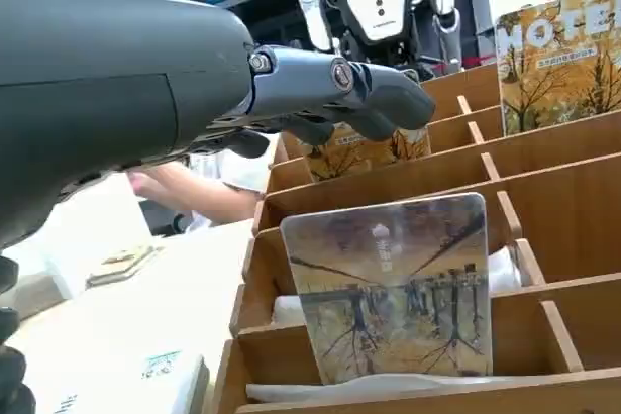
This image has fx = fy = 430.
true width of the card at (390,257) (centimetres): 4.9
